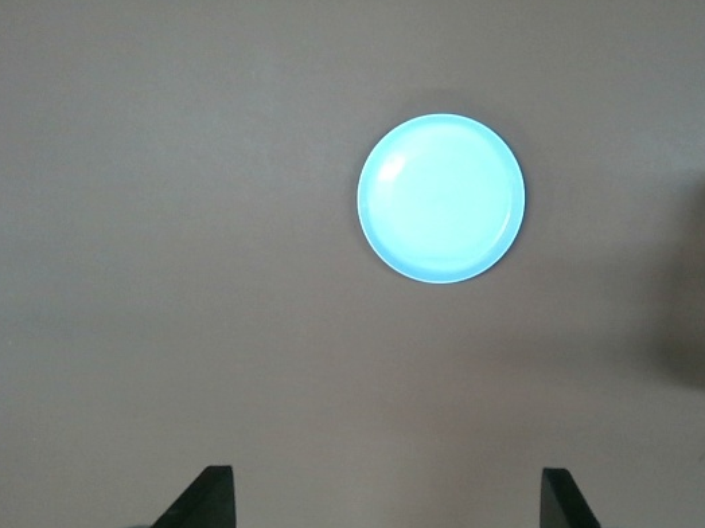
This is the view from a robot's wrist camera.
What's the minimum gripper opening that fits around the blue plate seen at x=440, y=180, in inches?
7.2 inches
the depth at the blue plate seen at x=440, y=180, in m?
0.582 meters
